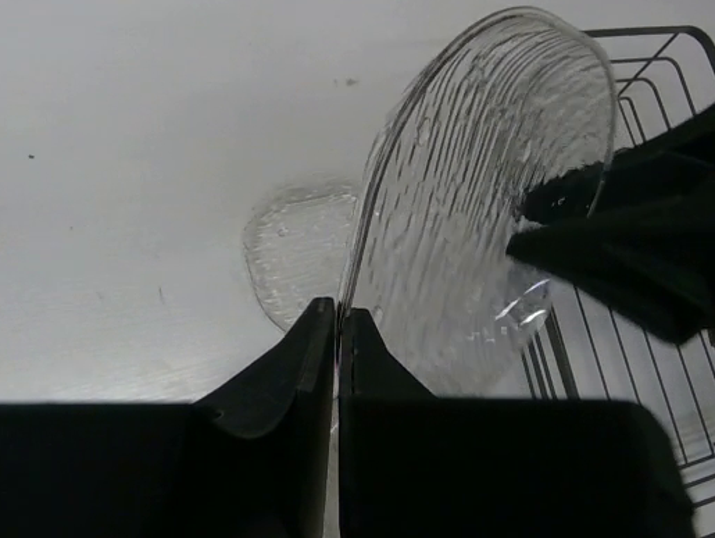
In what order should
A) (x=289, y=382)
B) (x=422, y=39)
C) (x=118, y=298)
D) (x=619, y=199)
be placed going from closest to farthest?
(x=289, y=382), (x=619, y=199), (x=118, y=298), (x=422, y=39)

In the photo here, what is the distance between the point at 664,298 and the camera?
8.47 inches

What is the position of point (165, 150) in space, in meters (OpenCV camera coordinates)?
(-0.164, -0.101, 0.465)

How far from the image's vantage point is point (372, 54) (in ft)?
1.748

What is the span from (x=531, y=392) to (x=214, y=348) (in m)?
0.279

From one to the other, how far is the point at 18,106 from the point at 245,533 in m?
0.500

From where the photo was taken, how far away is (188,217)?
45.7 centimetres

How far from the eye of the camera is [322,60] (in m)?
0.519

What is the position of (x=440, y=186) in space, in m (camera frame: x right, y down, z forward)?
(0.030, -0.029, 0.193)

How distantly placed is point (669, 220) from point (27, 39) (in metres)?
0.508

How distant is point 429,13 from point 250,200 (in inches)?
11.05

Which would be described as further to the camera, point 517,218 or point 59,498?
point 517,218

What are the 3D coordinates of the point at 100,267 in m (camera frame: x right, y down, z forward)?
(-0.204, -0.001, 0.433)

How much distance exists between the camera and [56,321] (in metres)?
0.417

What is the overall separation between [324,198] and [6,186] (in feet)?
0.840

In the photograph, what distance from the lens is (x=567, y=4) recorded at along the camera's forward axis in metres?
0.604

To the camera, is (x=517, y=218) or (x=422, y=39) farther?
(x=422, y=39)

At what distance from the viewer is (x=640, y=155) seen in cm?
21.9

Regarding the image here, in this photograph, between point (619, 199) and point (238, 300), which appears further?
point (238, 300)

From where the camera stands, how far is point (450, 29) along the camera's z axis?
0.561 m

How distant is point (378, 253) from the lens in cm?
18.8

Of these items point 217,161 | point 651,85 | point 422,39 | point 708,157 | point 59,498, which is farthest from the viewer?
point 651,85

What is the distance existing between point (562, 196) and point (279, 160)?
0.310 meters
